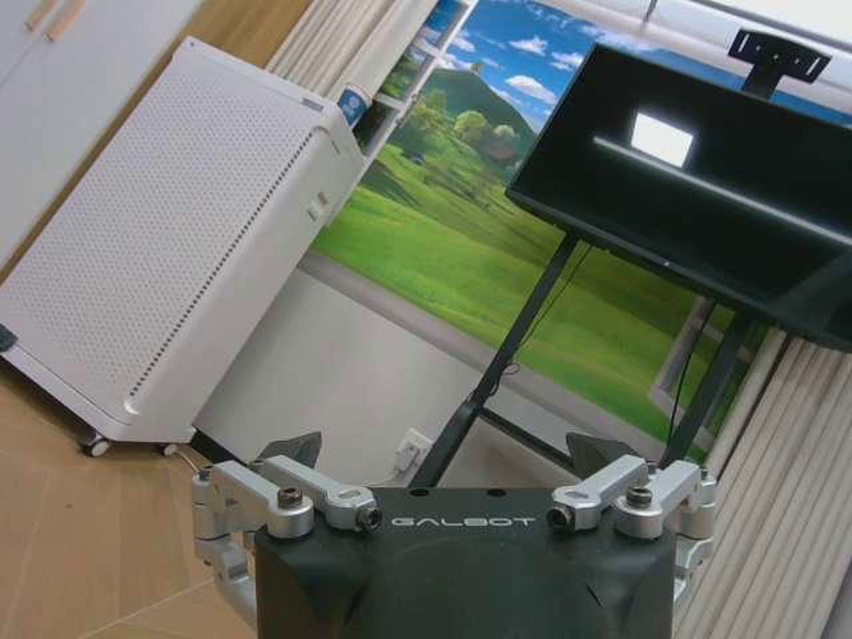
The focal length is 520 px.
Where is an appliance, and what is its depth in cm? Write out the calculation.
Position in the image: (161, 254)
Endpoints: (67, 405), (279, 78)
Size in the image = √((279 − 67)² + (405 − 78)²) = 390 px
True size ≈ 99.0 cm
Distance = focal length × true size / size in the image = 520 × 99.0 / 390 = 132.0 cm
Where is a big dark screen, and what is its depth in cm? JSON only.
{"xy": [692, 187], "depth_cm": 140.3}
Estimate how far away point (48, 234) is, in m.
1.385
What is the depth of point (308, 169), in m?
1.364
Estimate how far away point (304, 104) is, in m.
1.358
